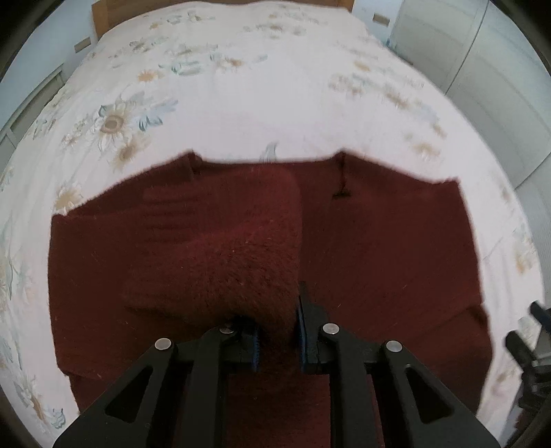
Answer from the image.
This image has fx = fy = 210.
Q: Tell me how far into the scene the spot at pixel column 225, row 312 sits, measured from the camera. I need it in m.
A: roughly 0.08 m
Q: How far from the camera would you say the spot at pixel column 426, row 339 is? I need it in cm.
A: roughly 16 cm
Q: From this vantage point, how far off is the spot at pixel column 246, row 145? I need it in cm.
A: roughly 24 cm
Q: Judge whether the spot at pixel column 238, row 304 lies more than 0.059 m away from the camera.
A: yes
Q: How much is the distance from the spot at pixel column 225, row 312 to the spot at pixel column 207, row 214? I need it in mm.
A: roughly 108 mm
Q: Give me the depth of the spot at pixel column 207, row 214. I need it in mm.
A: roughly 171 mm
